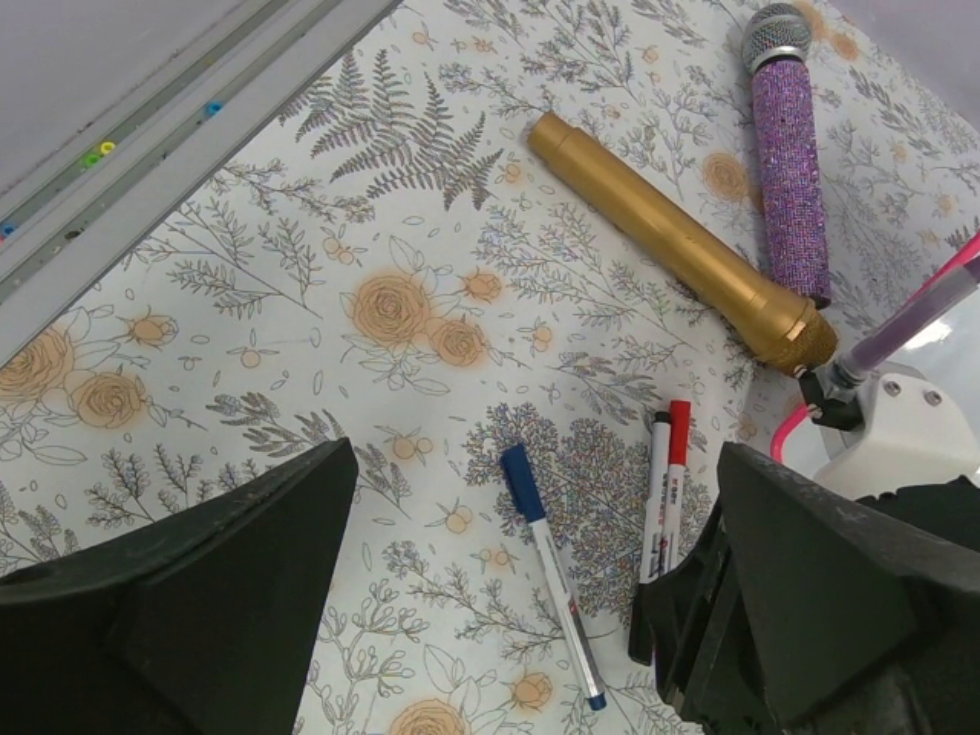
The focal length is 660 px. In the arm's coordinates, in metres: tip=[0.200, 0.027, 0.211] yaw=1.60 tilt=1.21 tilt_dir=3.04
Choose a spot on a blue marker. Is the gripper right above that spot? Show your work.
Blue marker: at (550, 568)
Spot straight below the gripper: (407, 528)
Error right in the image ≈ 0.074 m
Error up in the image ≈ -0.018 m
Image right, in the arm's axes = (cos(yaw), sin(yaw)) = (cos(1.60), sin(1.60)) = (-0.029, 1.000)
Image up, in the arm's axes = (-sin(yaw), cos(yaw)) = (-1.000, -0.029)
Move = error right × image right + error up × image up = 0.074 × (-0.029, 1.000) + (-0.018) × (-1.000, -0.029) = (0.016, 0.075) m
Target = tip + move = (0.200, 0.027) + (0.016, 0.075) = (0.216, 0.102) m
Distance to move = √(0.016² + 0.075²) = 0.077 m
Lined up (within 0.02 m)? 0.077 ≥ 0.02, so no
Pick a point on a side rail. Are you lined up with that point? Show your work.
Side rail: at (121, 199)
Spot straight below the gripper: (407, 528)
Error right in the image ≈ -0.161 m
Error up in the image ≈ 0.166 m
Image right, in the arm's axes = (cos(yaw), sin(yaw)) = (cos(1.60), sin(1.60)) = (-0.029, 1.000)
Image up, in the arm's axes = (-sin(yaw), cos(yaw)) = (-1.000, -0.029)
Move = error right × image right + error up × image up = -0.161 × (-0.029, 1.000) + 0.166 × (-1.000, -0.029) = (-0.161, -0.166) m
Target = tip + move = (0.200, 0.027) + (-0.161, -0.166) = (0.039, -0.139) m
Distance to move = √((-0.161)² + (-0.166)²) = 0.231 m
Lined up (within 0.02 m)? 0.231 ≥ 0.02, so no
